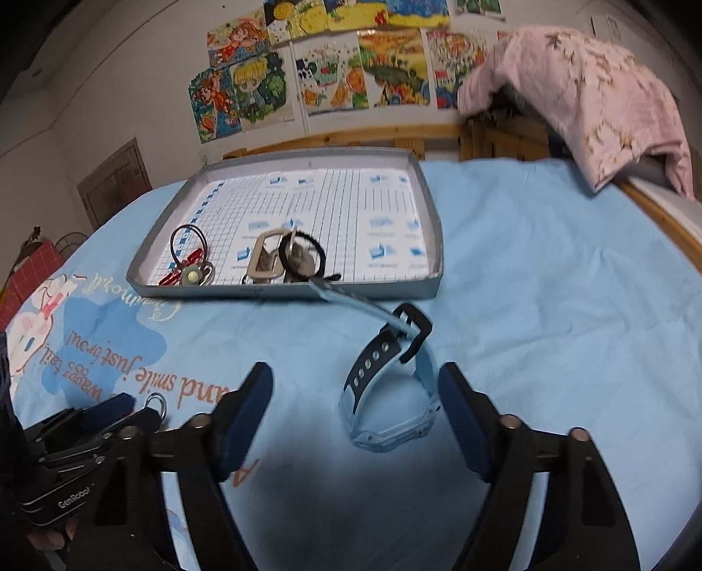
(1) Roughly how far is point (420, 185) from point (226, 363) in the actual scene, in centimetres? Write numbers in words.
Solution: Twenty-nine centimetres
(2) In terms of distance to the camera, which is greater: point (446, 262) or point (287, 504)?
Solution: Point (446, 262)
(3) closer to camera: point (562, 319) or point (185, 238)?
Solution: Point (562, 319)
(4) How far back from the lens is point (486, 391), in centimetres? Write numbers in words.
Solution: Thirteen centimetres
(5) Estimate the real-world distance between point (185, 238) and point (486, 391). Give it in centimetres. Write numbers in words.
Solution: Thirty-seven centimetres
(6) quick q: point (420, 185) under 60 centimetres from the cam? Yes or no?
Solution: Yes
(7) camera to point (226, 363) distance pls
Give it in centimetres. Write numbers in words.
Solution: Nineteen centimetres
(8) If you measured straight from point (562, 319) to point (287, 504) with a ruler, what would you get, in centimetres? Write numbers in words.
Solution: Twenty-one centimetres
